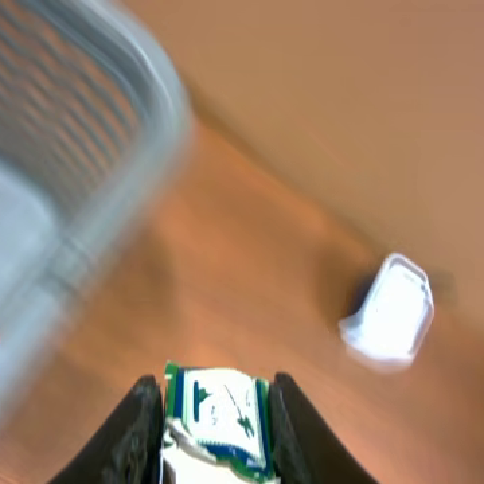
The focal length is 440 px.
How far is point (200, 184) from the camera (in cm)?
61.7
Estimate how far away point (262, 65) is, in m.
0.536
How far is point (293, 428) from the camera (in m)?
0.069
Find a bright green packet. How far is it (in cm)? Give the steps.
Pixel: (214, 395)
Edge pixels: (167, 421), (268, 421)
Size in the image = 268 - 167 = 101 px
Real size ≈ 1.9 cm
Distance = focal length · real size / size in the image = 440 · 1.9 / 101 = 8.3 cm
